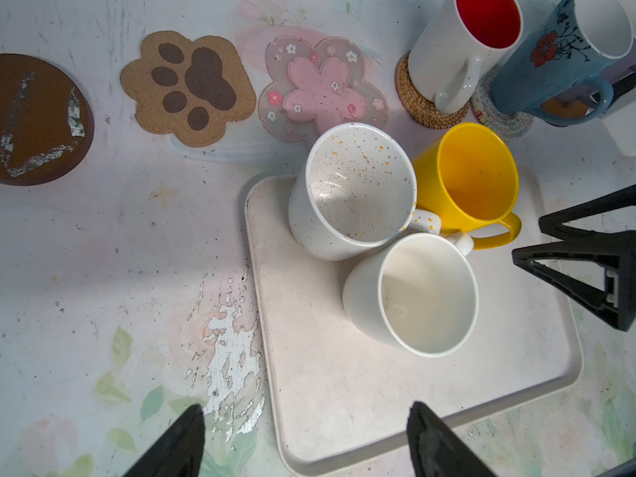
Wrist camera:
### For this image, determine the depth of pixel (515, 330).
[A] 486 millimeters
[B] 223 millimeters
[C] 329 millimeters
[C] 329 millimeters

### If I'm looking through this camera, how far away is pixel (463, 223)?
[A] 111 millimeters
[B] 162 millimeters
[C] 236 millimeters
[D] 345 millimeters
[C] 236 millimeters

### What's the camera depth reading for pixel (311, 446)?
[A] 59 millimeters
[B] 119 millimeters
[C] 241 millimeters
[C] 241 millimeters

### Depth of pixel (495, 16) from the viewer?
[A] 69 millimeters
[B] 143 millimeters
[C] 297 millimeters
[C] 297 millimeters

### From the camera, how far is pixel (382, 368)?
[A] 274 millimeters
[B] 1194 millimeters
[C] 572 millimeters
[D] 2492 millimeters
[A] 274 millimeters

### Tell me how far into the scene pixel (499, 123) sits, measured from the camera.
[A] 830 millimeters
[B] 1808 millimeters
[C] 3939 millimeters
[D] 381 millimeters
[D] 381 millimeters

### What distance separates pixel (216, 215) from the camera?
[A] 259 millimeters
[B] 173 millimeters
[A] 259 millimeters

### How far is pixel (382, 368) away from pixel (499, 123)?
[A] 342 millimeters
[B] 242 millimeters
[C] 483 millimeters
[D] 171 millimeters
[A] 342 millimeters

